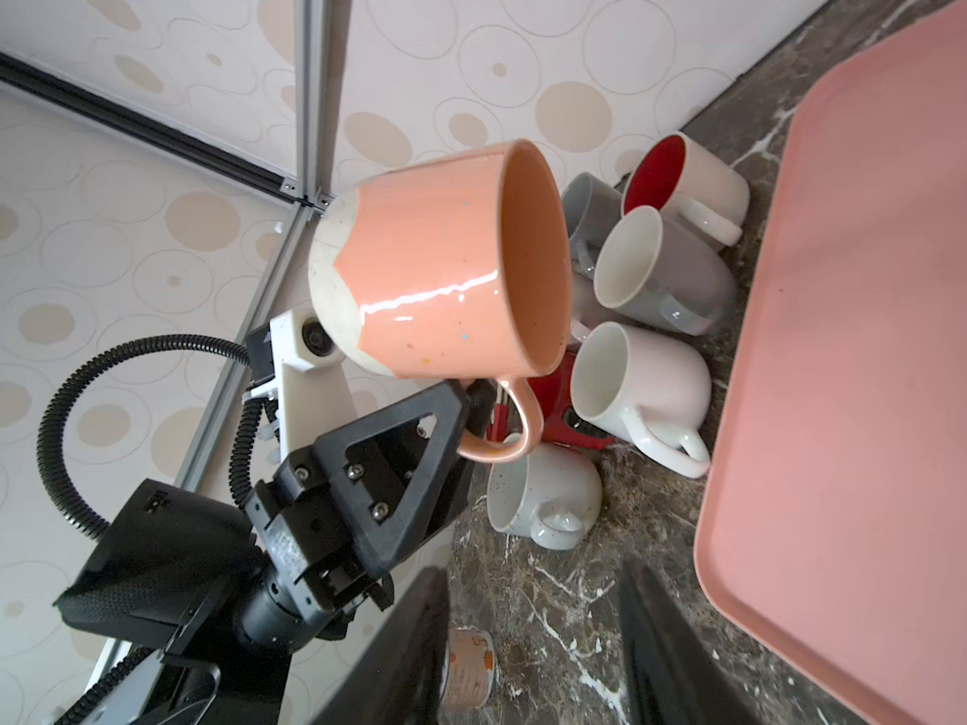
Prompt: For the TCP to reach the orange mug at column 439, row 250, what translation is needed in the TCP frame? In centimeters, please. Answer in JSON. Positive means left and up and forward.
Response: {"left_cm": 3.0, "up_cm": 4.8, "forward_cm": 8.1}

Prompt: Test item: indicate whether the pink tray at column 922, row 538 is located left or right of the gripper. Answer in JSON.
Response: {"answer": "right"}

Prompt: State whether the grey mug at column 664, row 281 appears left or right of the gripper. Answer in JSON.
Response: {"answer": "right"}

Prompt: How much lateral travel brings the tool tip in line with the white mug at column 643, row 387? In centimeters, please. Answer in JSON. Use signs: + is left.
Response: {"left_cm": -8.5}

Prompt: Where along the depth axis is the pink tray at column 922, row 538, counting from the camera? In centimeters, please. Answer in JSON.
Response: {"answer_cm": 20.9}

